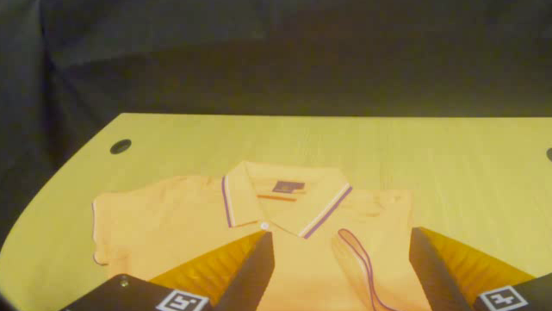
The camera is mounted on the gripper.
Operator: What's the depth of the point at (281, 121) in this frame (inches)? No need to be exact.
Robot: 20
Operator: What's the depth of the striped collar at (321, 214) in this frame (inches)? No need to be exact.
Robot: 13
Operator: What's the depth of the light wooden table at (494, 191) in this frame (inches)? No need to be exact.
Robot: 11
